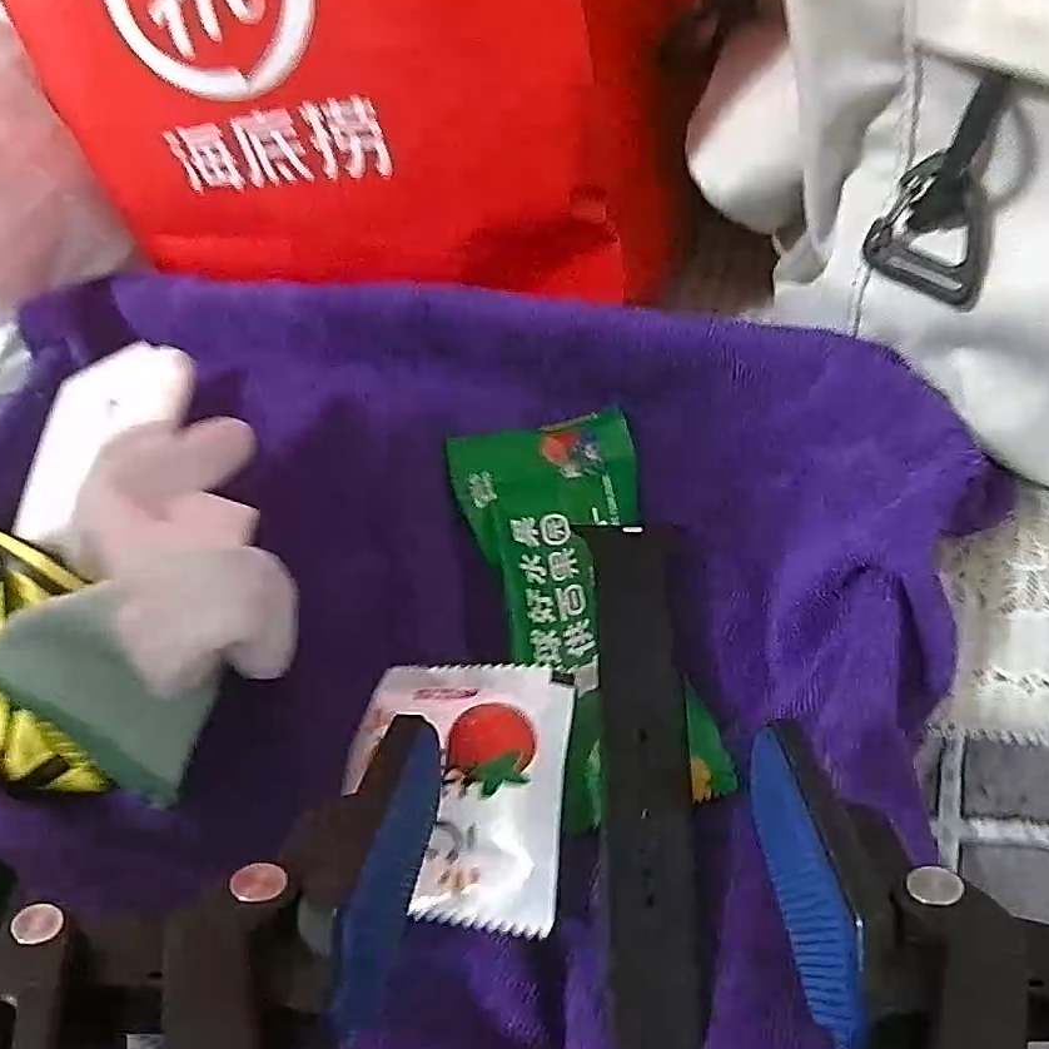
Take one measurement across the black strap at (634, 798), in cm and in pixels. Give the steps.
Physical size ≈ 2.1 cm
Opposite edges: (598, 800), (691, 795)
Size in the image = √((691 - 598)² + (800 - 795)²) = 93 px
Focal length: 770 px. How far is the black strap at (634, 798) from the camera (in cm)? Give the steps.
Depth = focal length · physical size / size in the image = 770 · 2.1 / 93 = 17.4 cm
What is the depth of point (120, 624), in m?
0.152
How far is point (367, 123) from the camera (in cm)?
19.6
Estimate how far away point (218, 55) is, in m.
0.181
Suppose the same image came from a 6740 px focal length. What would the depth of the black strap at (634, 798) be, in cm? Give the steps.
Depth = focal length · physical size / size in the image = 6740 · 2.1 / 93 = 152.2 cm
